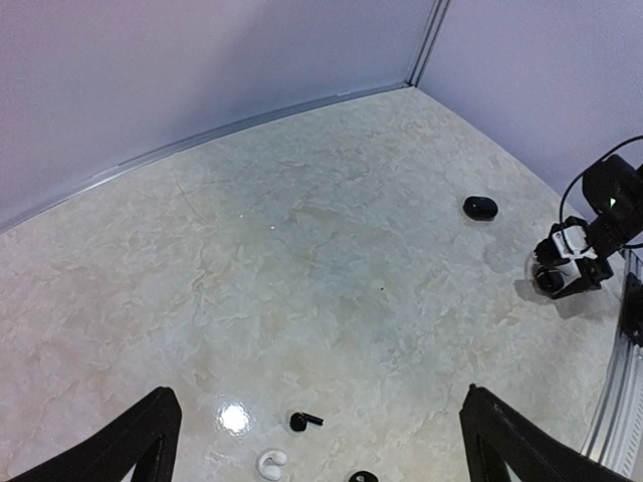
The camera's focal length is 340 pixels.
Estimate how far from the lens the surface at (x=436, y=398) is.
13 in
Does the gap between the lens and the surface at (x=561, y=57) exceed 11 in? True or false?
true
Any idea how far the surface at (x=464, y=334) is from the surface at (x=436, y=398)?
4 in
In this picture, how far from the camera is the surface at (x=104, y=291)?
13 in
